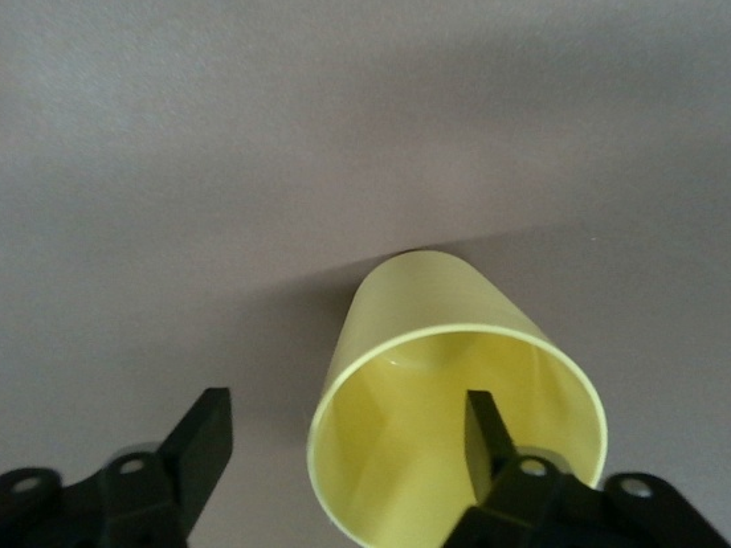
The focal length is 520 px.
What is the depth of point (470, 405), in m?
0.144
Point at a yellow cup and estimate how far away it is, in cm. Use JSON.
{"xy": [432, 332], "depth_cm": 11.8}
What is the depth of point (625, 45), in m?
0.181
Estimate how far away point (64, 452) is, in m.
0.224
